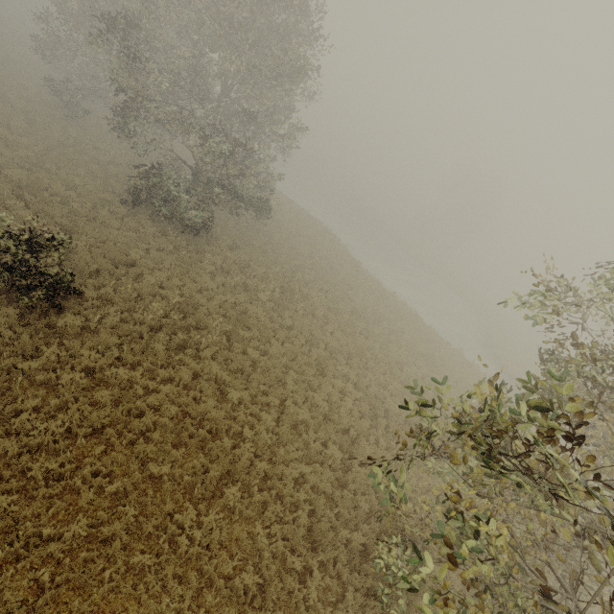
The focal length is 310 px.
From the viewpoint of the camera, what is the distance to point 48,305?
1042 cm

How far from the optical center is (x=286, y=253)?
2377 cm

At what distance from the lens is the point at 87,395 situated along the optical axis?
8.87 meters

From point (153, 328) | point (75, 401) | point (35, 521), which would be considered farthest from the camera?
point (153, 328)

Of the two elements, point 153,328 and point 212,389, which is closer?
point 212,389

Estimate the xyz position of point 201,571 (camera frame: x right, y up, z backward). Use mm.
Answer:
(-2399, -6037, -7012)

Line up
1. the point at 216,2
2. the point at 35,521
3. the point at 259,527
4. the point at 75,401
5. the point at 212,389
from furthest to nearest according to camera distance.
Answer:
the point at 216,2
the point at 212,389
the point at 75,401
the point at 259,527
the point at 35,521

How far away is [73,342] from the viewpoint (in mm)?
9984

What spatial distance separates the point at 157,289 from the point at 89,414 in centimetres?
672

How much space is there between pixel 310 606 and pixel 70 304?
11.4 metres

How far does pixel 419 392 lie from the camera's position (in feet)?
12.0

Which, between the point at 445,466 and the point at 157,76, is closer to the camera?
the point at 445,466

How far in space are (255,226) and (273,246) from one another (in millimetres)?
2616

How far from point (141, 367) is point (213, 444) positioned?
11.7 feet

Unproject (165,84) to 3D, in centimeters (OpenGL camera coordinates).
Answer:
(-775, 1216, -1681)

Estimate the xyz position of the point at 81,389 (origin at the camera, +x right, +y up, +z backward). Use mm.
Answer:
(-6566, -2384, -8922)

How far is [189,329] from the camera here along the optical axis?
1298cm

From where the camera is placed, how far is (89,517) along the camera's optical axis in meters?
6.86

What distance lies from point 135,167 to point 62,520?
1711 centimetres

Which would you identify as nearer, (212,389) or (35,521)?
(35,521)

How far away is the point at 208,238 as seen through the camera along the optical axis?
19.8m
